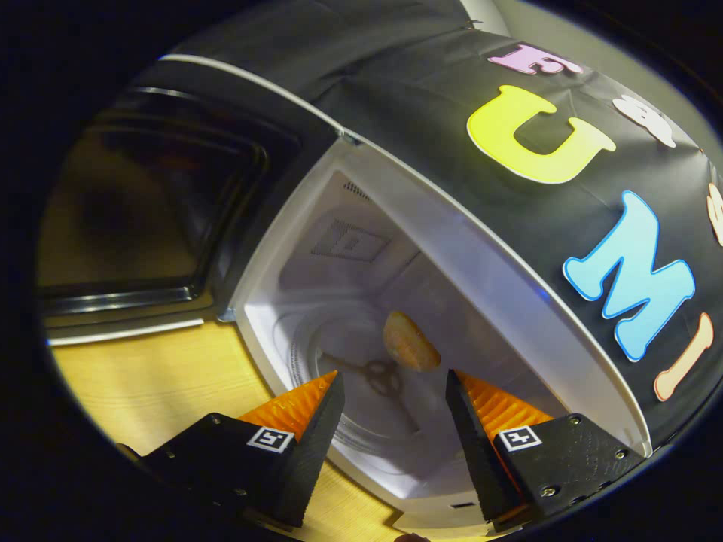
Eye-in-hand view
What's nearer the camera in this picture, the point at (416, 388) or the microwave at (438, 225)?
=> The microwave at (438, 225)
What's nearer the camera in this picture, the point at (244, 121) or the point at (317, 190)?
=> The point at (244, 121)
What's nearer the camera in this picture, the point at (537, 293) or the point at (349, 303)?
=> The point at (537, 293)
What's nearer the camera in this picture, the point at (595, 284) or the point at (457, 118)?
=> The point at (595, 284)
